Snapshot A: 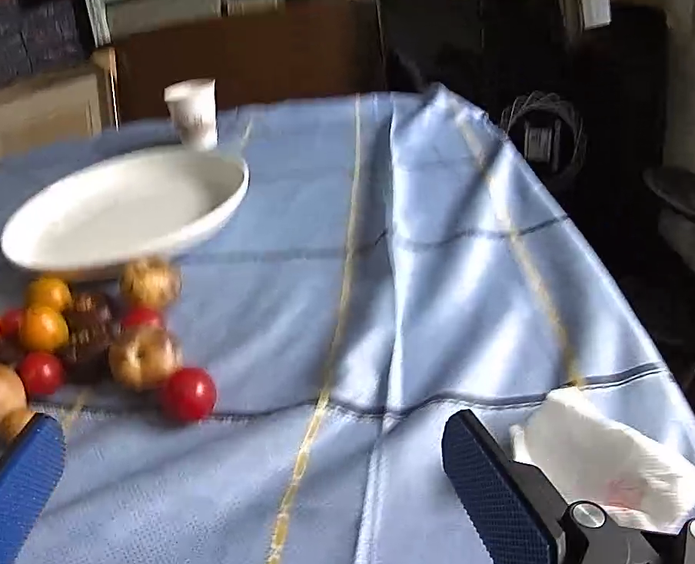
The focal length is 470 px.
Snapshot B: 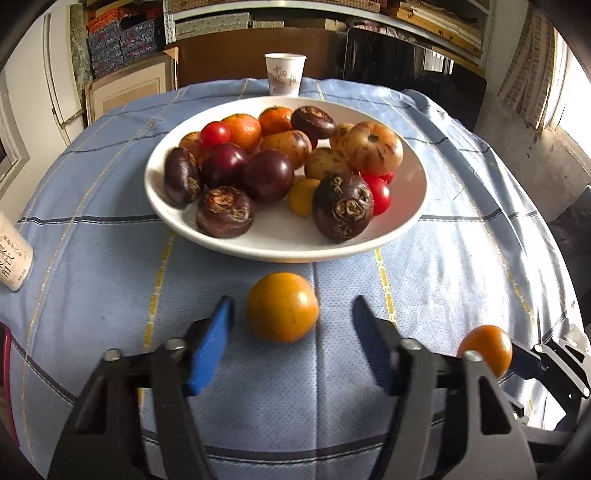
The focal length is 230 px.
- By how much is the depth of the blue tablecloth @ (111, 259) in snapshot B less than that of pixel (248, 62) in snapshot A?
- 118.8 cm
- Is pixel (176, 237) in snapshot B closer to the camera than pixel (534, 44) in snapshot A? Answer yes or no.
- yes
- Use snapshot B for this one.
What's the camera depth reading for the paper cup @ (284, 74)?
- 31.2 cm
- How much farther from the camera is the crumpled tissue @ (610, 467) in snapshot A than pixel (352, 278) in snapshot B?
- 3.4 cm
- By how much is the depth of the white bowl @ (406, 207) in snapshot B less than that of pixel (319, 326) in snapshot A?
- 15.4 cm
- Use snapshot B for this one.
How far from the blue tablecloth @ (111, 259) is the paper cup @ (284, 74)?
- 37.3 cm
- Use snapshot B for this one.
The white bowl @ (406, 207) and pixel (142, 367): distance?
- 18.6 cm
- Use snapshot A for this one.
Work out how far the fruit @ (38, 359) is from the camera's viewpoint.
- 25.1 cm
